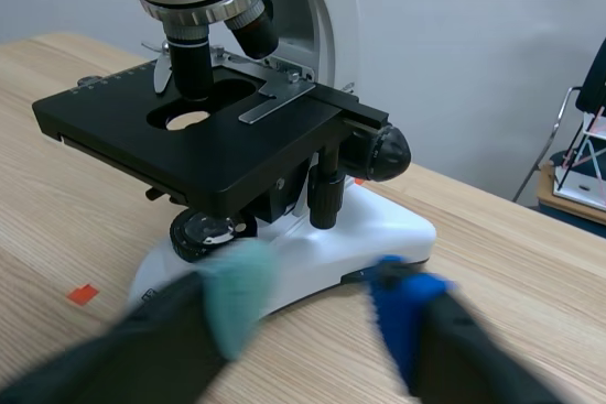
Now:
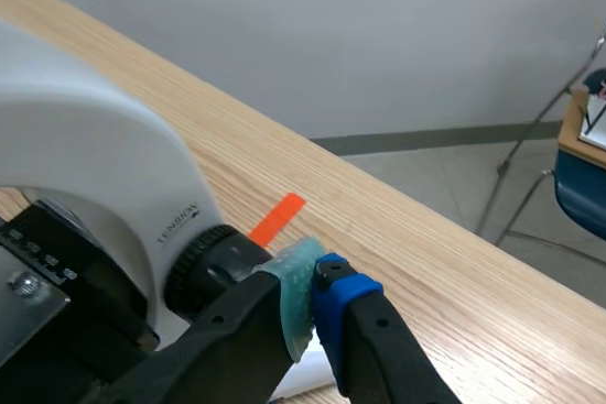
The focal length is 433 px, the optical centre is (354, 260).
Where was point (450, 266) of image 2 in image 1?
[482, 211]
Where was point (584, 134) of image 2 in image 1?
[557, 191]
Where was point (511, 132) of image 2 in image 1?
hidden
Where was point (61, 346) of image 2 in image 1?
[314, 100]
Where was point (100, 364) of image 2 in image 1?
[338, 107]
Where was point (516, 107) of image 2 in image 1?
[494, 192]
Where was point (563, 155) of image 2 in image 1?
[544, 207]
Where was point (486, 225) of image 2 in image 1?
hidden
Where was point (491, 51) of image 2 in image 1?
[470, 144]
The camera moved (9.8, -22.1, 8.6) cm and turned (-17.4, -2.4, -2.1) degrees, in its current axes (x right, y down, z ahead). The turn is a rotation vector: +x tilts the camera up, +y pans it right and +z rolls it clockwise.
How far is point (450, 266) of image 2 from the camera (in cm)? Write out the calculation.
In image 1: (482, 211)
Lens distortion: small
Corrected for the turn = (482, 211) rotated by (17.4, 2.4, 2.1) degrees = (518, 73)
Shift in y = 73 - 266 = -193 px
Pixels from centre = 73 - 260 = -187 px
Depth = (focal length * move down - pixels from centre * move ahead) / shift = (433 * (-22.1) - (-187) * 8.6) / (-193) = (-9569.3 - (-1608.2)) / (-193) = -7961.1 / (-193) = 41.2 cm
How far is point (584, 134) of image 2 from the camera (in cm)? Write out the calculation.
In image 1: (557, 191)
Lens distortion: small
Corrected for the turn = (557, 191) rotated by (17.4, 2.4, 2.1) degrees = (607, 50)
Shift in y = 50 - 134 = -84 px
Pixels from centre = 50 - 260 = -210 px
Depth = (focal length * move down - pixels from centre * move ahead) / shift = (433 * (-22.1) - (-210) * 8.6) / (-84) = (-9569.3 - (-1806)) / (-84) = -7763.3 / (-84) = 92.4 cm
